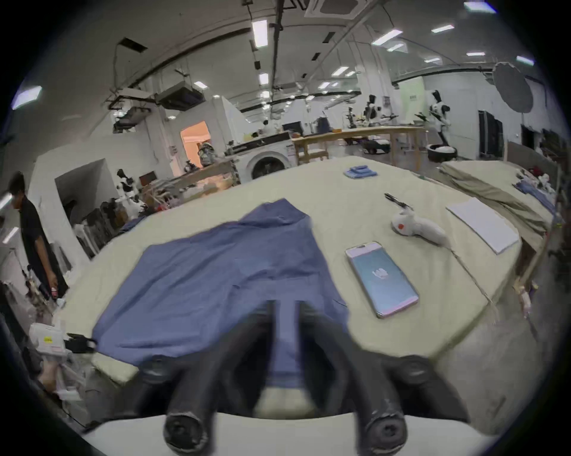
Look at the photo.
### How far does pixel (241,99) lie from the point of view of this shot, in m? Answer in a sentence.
The distance from the camera to pixel (241,99) is 6.549 m.

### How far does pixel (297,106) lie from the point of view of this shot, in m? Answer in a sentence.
The distance from the camera to pixel (297,106) is 6.636 m.

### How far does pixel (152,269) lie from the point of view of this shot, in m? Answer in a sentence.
The distance from the camera to pixel (152,269) is 0.429 m.

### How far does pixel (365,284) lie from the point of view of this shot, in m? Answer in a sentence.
The distance from the camera to pixel (365,284) is 0.240 m.

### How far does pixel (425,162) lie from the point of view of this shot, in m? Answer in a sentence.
The distance from the camera to pixel (425,162) is 2.653 m.

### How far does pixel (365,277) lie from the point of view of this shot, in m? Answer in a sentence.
The distance from the camera to pixel (365,277) is 0.250 m.

